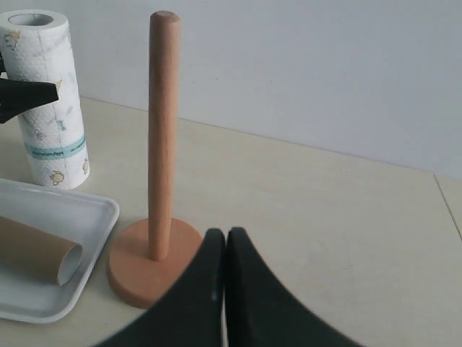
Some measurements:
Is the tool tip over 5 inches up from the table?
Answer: Yes
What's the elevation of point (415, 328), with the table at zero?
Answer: 0.0 inches
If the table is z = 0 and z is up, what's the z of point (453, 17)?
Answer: 11.4 inches
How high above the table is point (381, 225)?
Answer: 0.0 inches
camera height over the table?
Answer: 15.9 inches
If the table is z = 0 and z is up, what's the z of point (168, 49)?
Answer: 11.7 inches
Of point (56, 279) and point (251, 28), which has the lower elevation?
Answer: Point (56, 279)
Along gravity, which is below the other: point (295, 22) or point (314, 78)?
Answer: Point (314, 78)
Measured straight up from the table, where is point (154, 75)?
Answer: 10.8 inches
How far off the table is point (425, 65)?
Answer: 8.2 inches
